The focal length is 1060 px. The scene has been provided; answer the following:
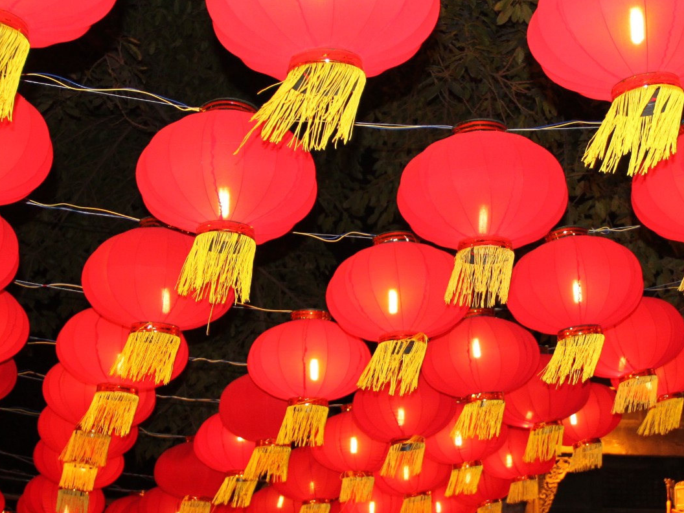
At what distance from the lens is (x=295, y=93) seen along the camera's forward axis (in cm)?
284

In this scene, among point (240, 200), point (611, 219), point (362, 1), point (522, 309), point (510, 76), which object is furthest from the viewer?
point (611, 219)

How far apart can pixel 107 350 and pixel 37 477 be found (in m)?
3.88

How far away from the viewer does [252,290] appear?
871 centimetres

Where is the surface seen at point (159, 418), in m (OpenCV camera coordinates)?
(-1.56, 1.40, 9.41)

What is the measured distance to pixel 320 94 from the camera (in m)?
2.82

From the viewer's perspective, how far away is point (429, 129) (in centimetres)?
687

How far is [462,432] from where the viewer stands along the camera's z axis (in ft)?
16.4

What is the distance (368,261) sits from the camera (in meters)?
4.43

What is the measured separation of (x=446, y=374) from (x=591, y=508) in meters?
7.79

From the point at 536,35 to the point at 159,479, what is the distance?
545 centimetres

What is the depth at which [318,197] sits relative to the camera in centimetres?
839

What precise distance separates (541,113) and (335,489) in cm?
304

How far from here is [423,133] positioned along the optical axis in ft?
22.9

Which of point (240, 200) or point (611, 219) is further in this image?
point (611, 219)

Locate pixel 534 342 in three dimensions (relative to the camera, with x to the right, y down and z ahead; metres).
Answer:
(0.92, 0.41, 5.03)

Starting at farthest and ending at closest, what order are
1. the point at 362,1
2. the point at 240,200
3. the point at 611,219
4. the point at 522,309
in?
the point at 611,219 > the point at 522,309 > the point at 240,200 > the point at 362,1

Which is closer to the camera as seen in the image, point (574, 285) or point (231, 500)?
point (574, 285)

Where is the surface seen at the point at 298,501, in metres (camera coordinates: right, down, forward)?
(-0.32, 1.81, 7.94)

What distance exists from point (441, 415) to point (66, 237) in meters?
3.77

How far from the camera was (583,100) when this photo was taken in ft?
20.3

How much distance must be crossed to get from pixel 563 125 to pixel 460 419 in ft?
5.68

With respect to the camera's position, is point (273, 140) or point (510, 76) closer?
point (273, 140)
